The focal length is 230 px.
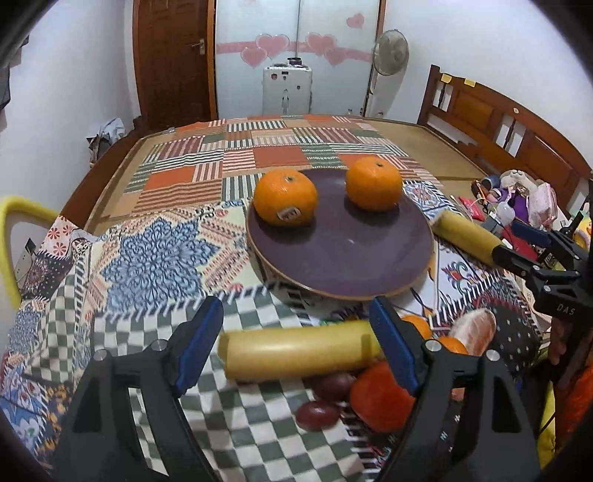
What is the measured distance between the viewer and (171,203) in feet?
1.845

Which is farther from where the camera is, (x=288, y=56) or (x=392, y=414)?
(x=288, y=56)

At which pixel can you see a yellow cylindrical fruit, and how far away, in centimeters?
[296,350], 12.2 centimeters

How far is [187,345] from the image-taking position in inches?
2.77

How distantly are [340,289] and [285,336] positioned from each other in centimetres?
6.1

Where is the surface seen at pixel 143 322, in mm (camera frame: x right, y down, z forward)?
(-134, 72, 156)

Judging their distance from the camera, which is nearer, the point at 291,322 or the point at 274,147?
the point at 291,322

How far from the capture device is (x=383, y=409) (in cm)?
9.0

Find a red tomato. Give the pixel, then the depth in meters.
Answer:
(378, 398), 0.095 meters

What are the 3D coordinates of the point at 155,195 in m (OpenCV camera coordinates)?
(-0.429, -0.132, 0.587)

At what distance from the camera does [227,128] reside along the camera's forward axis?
3.217 feet

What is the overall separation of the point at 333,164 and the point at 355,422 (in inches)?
29.64

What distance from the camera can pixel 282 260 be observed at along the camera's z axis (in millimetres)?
190

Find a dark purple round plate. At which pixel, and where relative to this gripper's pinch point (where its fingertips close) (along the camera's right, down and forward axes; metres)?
[348, 256], offset (0.048, -0.019, 0.079)

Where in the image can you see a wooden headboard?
(500, 126)

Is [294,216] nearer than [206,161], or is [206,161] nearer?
[294,216]

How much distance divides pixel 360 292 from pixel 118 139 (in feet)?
6.133

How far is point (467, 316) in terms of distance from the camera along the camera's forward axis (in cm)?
14.9

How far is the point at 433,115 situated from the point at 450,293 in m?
1.665

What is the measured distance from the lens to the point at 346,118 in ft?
3.980

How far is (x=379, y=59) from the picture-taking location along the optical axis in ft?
3.978
